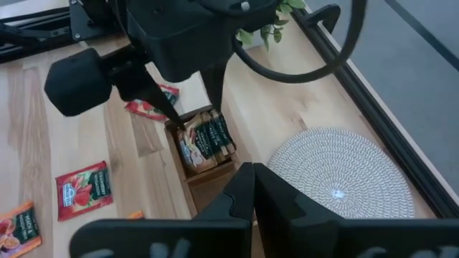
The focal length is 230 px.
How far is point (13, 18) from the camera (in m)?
0.480
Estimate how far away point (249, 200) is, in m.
0.070
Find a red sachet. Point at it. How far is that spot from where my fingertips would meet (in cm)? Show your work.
Where the fingertips would meet: at (252, 170), depth ≈ 10.9 cm
Red sachet: at (83, 185), depth ≈ 33.3 cm
Forward = object depth − fingertip depth = 33.3 − 10.9 = 22.4 cm
Right of the fingertips ≈ -22.1 cm
Down from the fingertips ≈ 6.1 cm
Straight-line distance = √(forward² + right² + down²) = √(22.4² + (-22.1)² + 6.1²) = 32.1 cm
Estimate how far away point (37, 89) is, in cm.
41.5
